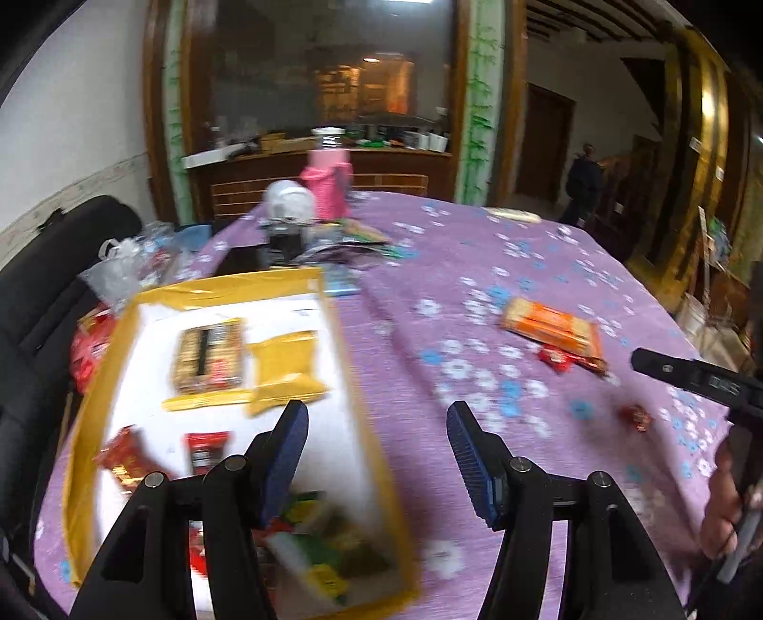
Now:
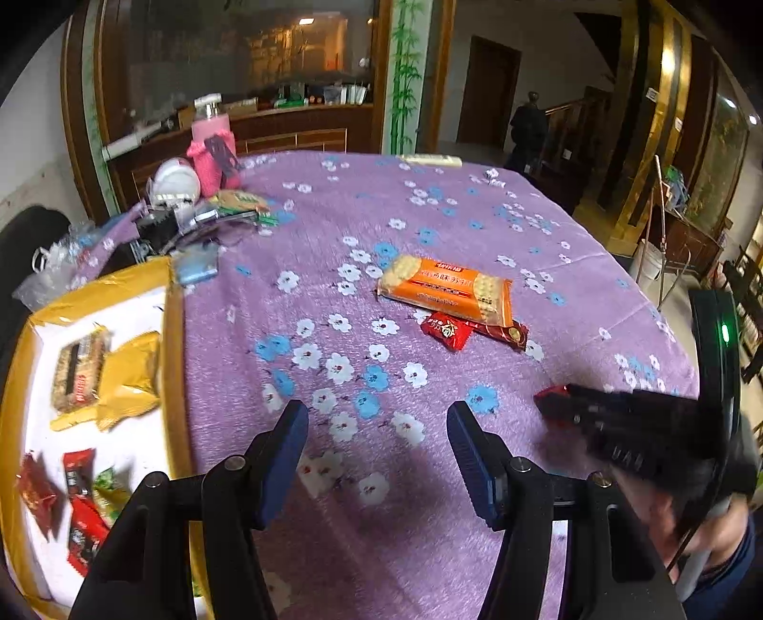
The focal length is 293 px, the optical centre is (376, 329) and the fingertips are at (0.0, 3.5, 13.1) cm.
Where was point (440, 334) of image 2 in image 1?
[551, 361]
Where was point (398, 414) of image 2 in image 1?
[530, 416]
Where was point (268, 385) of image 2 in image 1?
[438, 387]
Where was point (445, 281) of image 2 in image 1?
[552, 320]
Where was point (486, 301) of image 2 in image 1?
[583, 338]
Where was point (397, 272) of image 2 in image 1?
[517, 311]
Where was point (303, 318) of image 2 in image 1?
[449, 339]
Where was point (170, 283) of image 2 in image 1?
[319, 292]
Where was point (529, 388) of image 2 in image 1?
[611, 405]
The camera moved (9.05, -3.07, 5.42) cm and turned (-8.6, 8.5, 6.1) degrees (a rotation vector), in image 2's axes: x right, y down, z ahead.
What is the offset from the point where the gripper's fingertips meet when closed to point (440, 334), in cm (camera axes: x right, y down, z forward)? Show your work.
Same point in image 1: (551, 361)
Lens distortion: too large to triangulate
Depth by eye ≈ 23.7 cm
Right of the camera = (x - centre x) × depth / focal length = (440 - 376) × 23.7 / 293 = 5.2 cm
Down from the camera = (y - centre y) × depth / focal length = (334 - 329) × 23.7 / 293 = 0.4 cm
From the fingertips = (right, down, depth) - fingertips = (5.2, 0.4, 23.7) - (0.0, 3.5, 13.1) = (5.2, -3.1, 10.6) cm
Between the fingers? no
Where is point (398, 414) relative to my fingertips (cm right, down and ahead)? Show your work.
Same point in image 1: (530, 416)
Lens distortion: too large to triangulate
Depth by eye ≈ 19.6 cm
Right of the camera ≈ 1.5 cm
Down from the camera ≈ 5.9 cm
From the fingertips = (right, down, depth) - fingertips = (1.5, 5.9, 19.6) - (0.0, 3.5, 13.1) = (1.5, 2.4, 6.5) cm
Between the fingers? no
